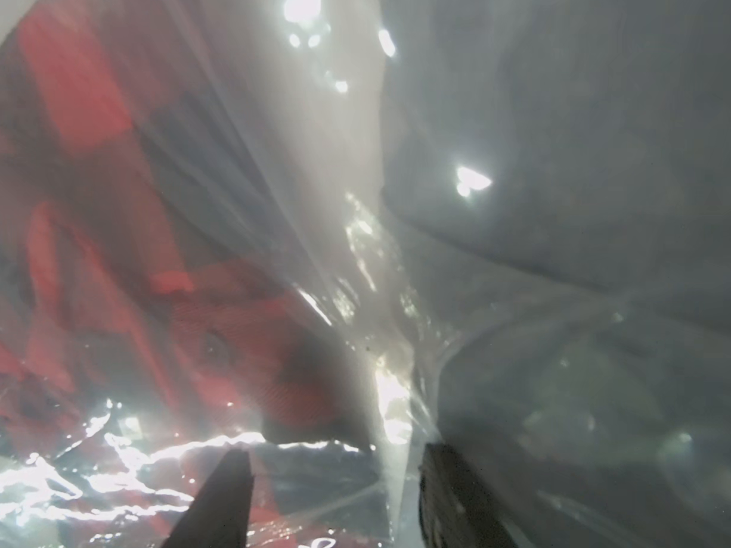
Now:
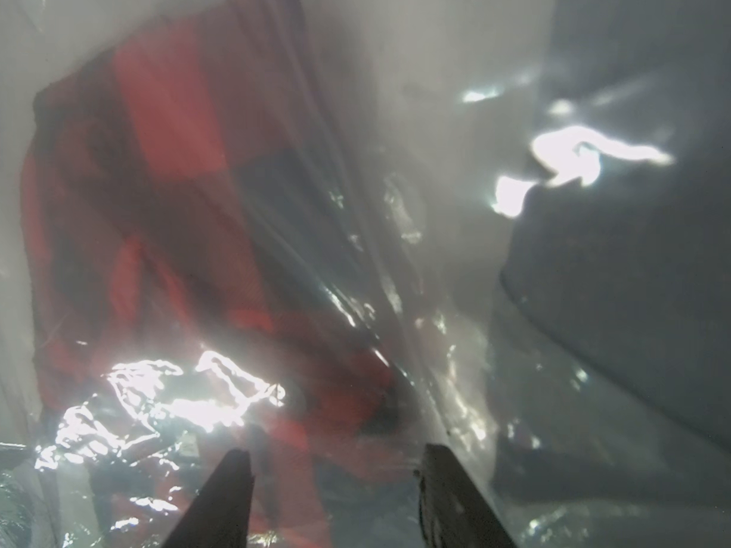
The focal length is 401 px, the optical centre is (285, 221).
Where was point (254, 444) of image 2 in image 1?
[190, 412]
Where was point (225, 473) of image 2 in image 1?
on the gripper
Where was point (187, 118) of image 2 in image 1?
[91, 85]
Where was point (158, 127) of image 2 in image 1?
[65, 99]
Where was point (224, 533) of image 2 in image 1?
on the gripper
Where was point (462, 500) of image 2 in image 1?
on the gripper
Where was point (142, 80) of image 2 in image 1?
[47, 54]
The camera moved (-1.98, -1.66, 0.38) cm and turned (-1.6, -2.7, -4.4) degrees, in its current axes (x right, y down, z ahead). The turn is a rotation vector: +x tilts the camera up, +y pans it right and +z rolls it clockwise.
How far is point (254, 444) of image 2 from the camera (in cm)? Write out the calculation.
In image 1: (190, 412)
Lens distortion: small, but non-square pixels can throw off triangulation
Estimated depth ≈ 13.6 cm
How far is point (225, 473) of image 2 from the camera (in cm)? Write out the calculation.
In image 1: it moves with the camera, so can't triangulate
Estimated depth ≈ 8.0 cm
